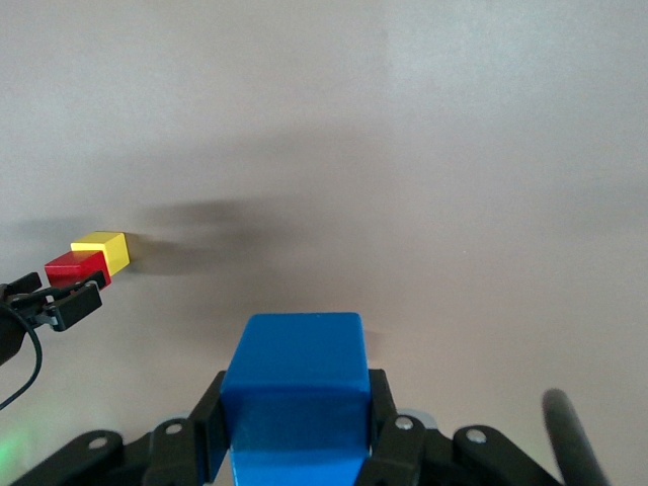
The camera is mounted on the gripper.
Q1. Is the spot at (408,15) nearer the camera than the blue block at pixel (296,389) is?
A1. no

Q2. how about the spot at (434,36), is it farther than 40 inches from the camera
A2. no

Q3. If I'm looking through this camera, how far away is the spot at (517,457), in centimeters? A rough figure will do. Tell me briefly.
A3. The camera sees the spot at (517,457) at a depth of 10 centimeters.

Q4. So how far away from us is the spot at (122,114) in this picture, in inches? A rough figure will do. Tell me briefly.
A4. The camera sees the spot at (122,114) at a depth of 20 inches.

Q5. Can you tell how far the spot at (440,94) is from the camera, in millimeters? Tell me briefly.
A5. Seen from the camera, the spot at (440,94) lies at a depth of 460 millimeters.

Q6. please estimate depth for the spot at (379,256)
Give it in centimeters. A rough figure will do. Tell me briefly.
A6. The range from the camera to the spot at (379,256) is 54 centimeters.

